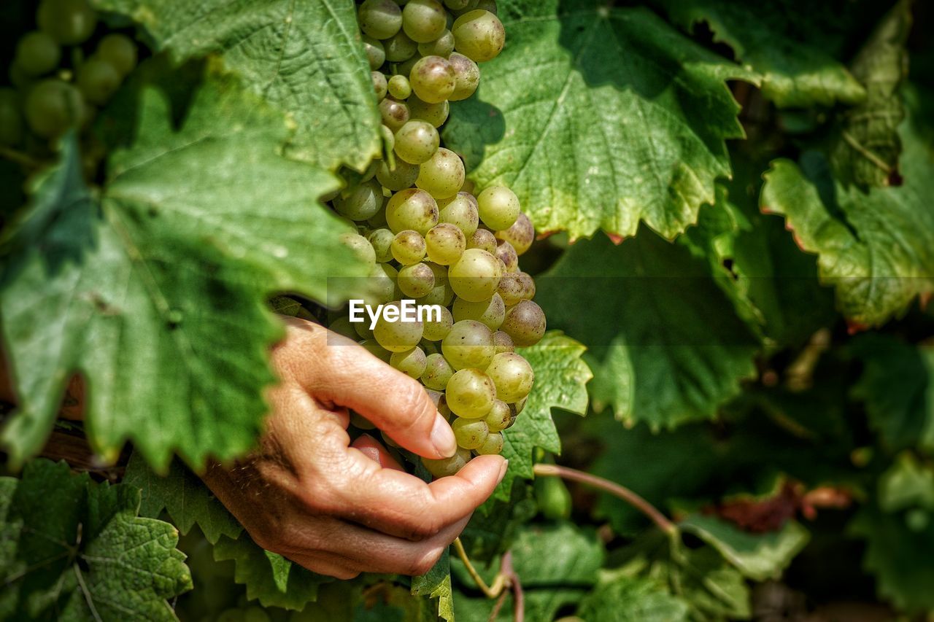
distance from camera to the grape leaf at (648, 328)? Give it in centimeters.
51.4 cm from the camera.

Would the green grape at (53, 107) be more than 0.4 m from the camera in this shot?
No

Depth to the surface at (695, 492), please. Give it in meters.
0.633 m.

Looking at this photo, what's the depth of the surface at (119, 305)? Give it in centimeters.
It's roughly 29.2 cm from the lens.

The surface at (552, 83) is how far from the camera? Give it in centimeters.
43.1 cm or so.

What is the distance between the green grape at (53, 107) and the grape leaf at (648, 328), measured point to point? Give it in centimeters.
Approximately 28.8 cm.

